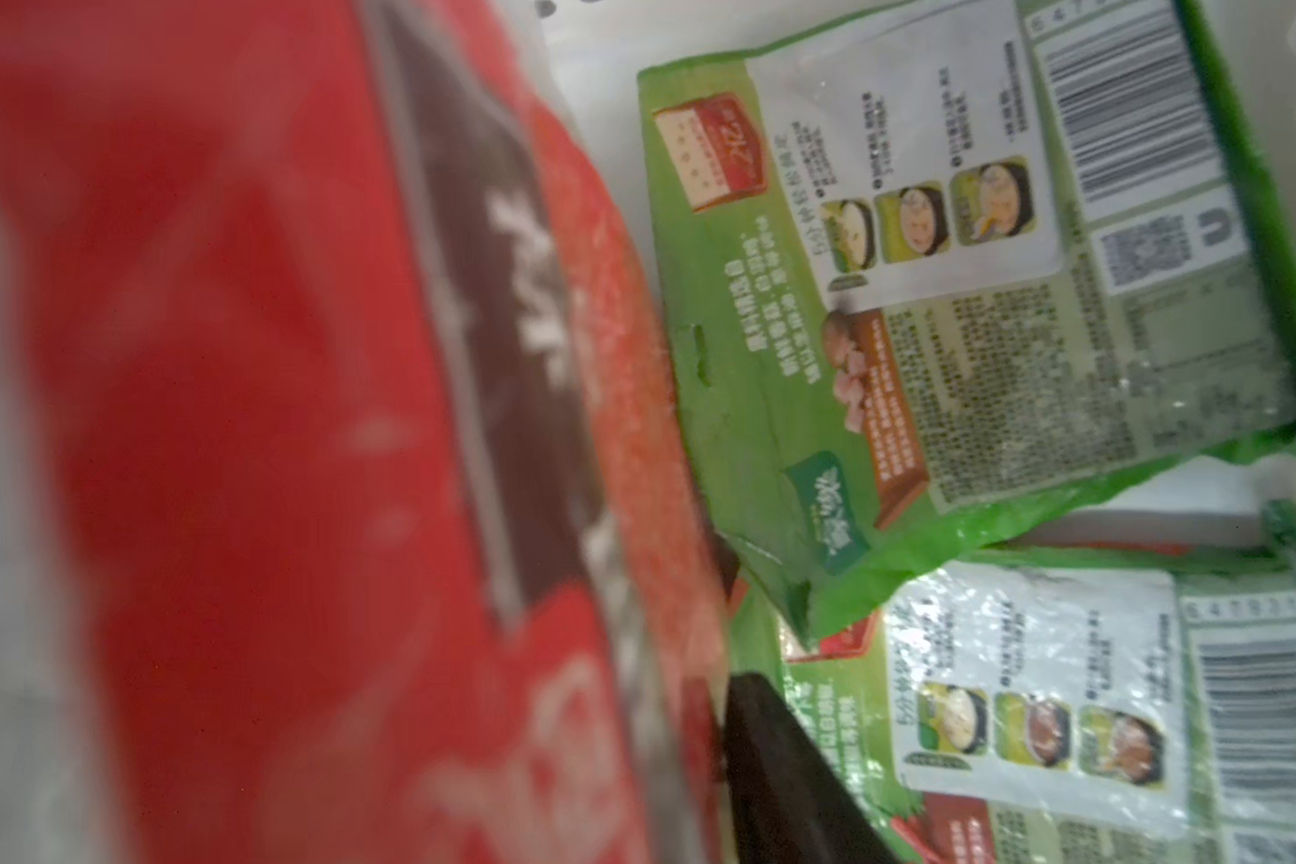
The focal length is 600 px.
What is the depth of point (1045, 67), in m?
0.126
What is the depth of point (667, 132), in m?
0.143
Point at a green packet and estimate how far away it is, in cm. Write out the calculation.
Position in the image: (988, 305)
Edges: (872, 12), (1057, 515)
Span in the image = √((1057 - 872)² + (515 - 12)²) = 536 px
Real span ≈ 11.4 cm
Depth = focal length · real span / span in the image = 600 · 11.4 / 536 = 12.8 cm
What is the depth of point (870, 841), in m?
0.062
